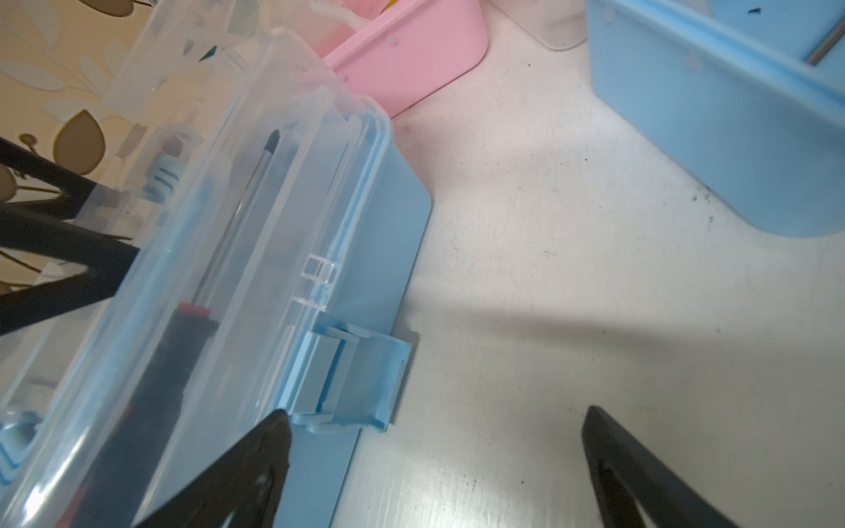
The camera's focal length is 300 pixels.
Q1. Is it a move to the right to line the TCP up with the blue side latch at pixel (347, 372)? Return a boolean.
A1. False

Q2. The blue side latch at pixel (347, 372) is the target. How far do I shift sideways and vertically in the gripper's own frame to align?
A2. Left: 4.0 cm and down: 2.7 cm

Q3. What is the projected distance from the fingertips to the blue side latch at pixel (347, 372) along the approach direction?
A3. 4.8 cm

